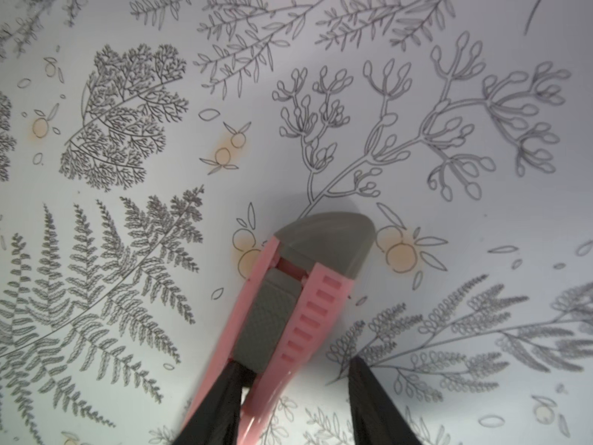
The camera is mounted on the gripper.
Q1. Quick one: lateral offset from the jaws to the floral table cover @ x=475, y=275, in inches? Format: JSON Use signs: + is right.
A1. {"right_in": 2.5}

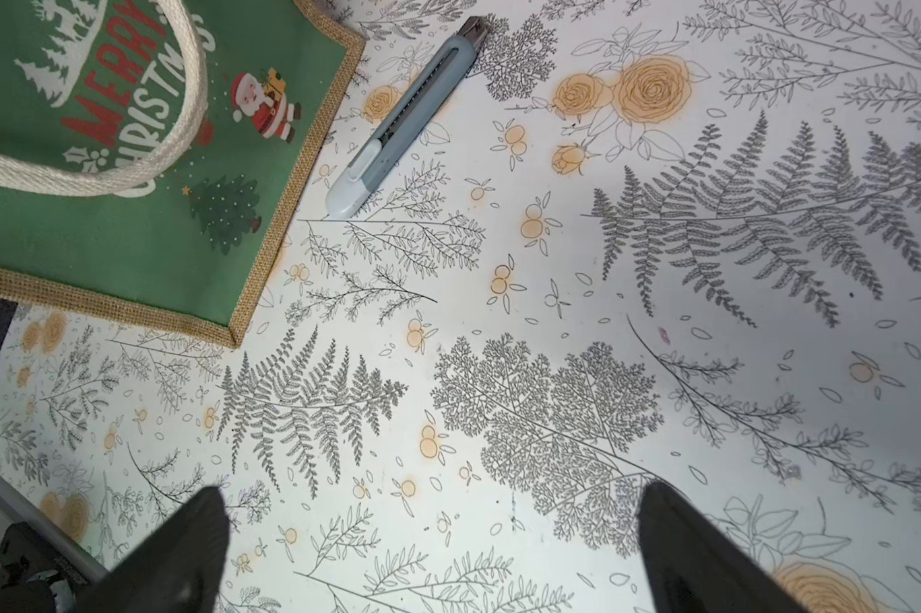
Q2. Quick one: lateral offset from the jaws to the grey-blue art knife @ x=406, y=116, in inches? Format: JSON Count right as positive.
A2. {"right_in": -0.7}

